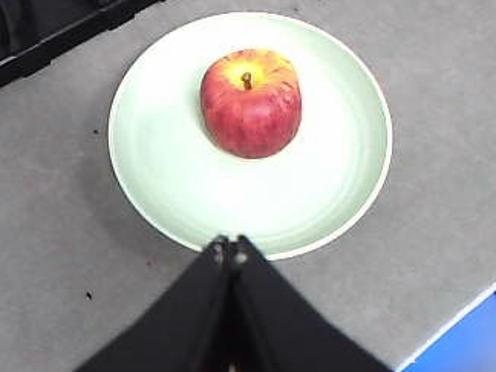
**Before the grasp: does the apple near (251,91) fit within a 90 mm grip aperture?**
yep

